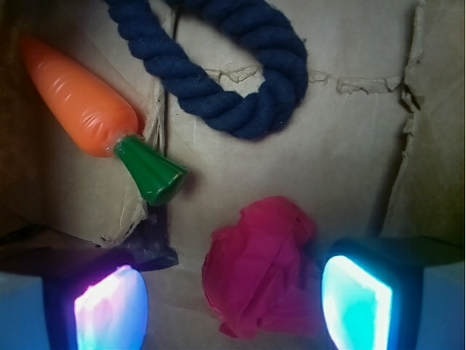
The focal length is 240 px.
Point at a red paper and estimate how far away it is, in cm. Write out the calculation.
Location: (258, 266)
Opposite edges: (259, 200), (259, 332)
Apparent span = 332 - 200 = 132 px
Physical span ≈ 4.8 cm
Distance = focal length · physical span / apparent span = 240 · 4.8 / 132 = 8.7 cm
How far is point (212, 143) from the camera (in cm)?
11.4
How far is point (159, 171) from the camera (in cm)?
9.3
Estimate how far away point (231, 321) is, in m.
0.084
